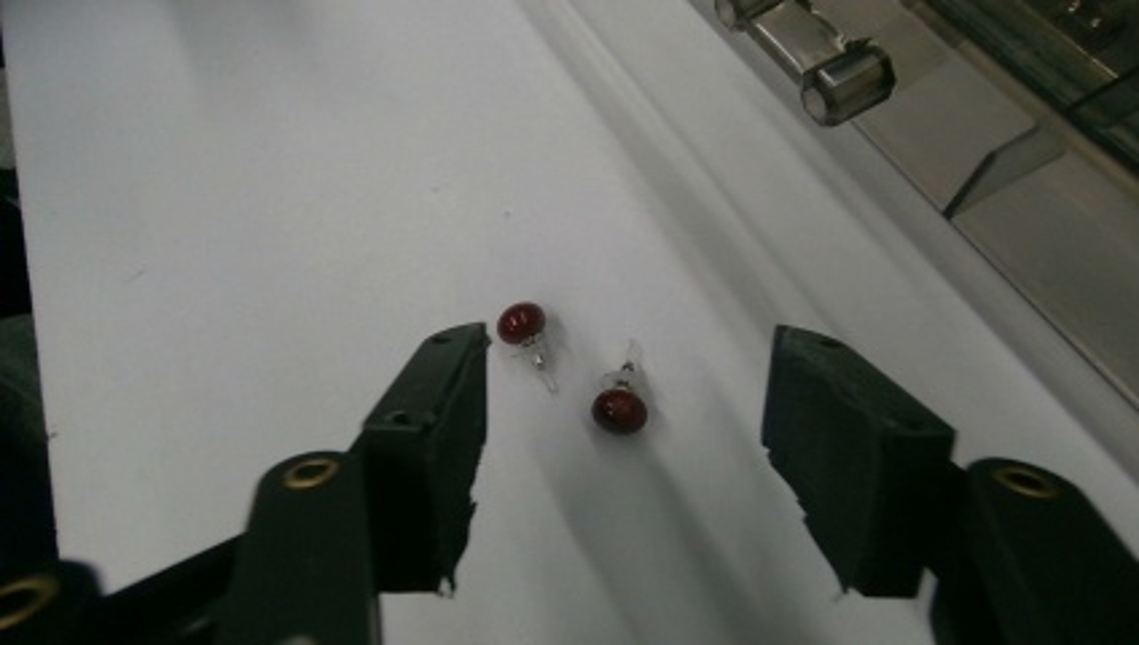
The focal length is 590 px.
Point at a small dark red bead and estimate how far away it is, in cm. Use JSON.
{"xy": [619, 407], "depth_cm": 11.9}
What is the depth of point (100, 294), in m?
0.165
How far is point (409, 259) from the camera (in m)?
0.151
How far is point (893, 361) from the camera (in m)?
0.121
